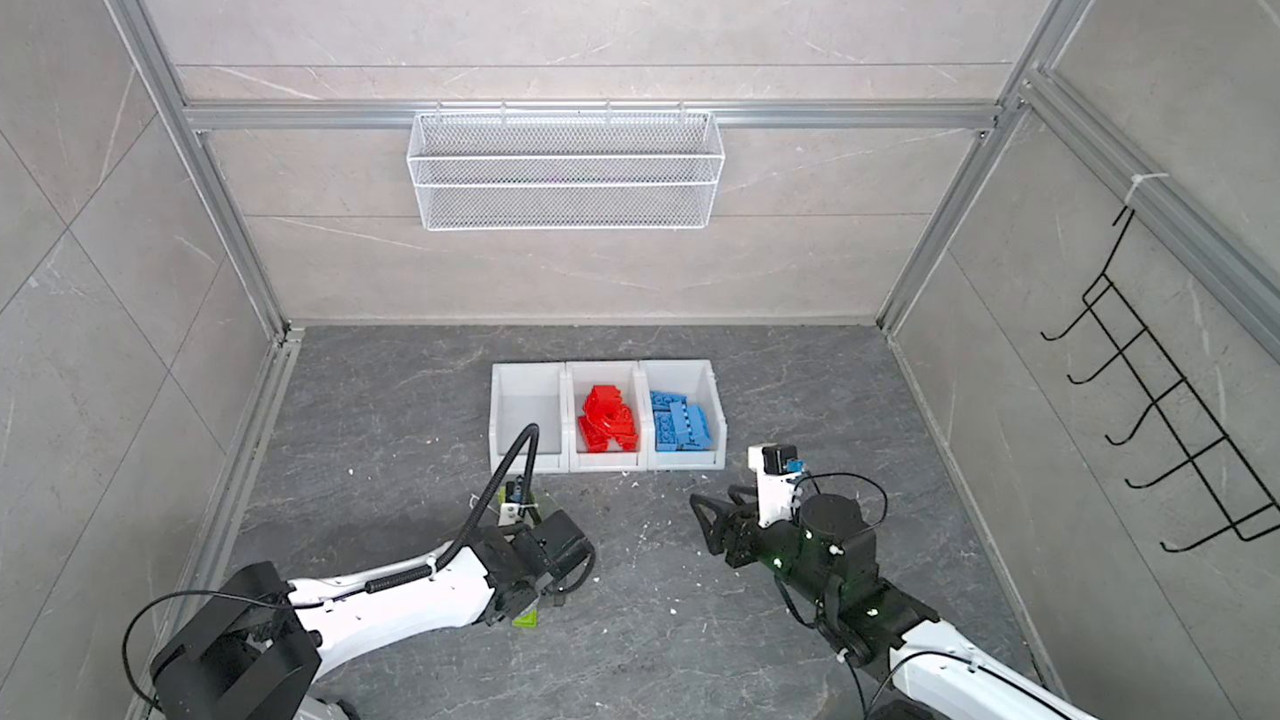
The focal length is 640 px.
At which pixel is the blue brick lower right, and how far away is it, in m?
(682, 426), 1.013 m
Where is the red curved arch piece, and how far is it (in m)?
(605, 418), 1.012 m
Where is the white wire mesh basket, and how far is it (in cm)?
(465, 176), 90.3 cm
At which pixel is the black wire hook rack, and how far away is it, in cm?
(1103, 300), 79.5 cm
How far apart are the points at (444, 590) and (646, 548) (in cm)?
46.6
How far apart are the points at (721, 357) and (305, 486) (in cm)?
75.5
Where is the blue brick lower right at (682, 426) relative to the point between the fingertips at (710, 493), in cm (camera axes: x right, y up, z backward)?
0.0, 7.3, -18.3
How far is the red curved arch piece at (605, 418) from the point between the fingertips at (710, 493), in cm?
23.5
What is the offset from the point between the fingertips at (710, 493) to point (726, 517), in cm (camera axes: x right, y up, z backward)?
-0.6, -1.1, 9.8
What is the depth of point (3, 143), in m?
0.66
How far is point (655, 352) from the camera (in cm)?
119.2
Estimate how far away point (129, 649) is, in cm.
45.4
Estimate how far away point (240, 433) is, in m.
1.14
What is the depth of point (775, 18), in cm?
84.6
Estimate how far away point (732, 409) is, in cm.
110.9
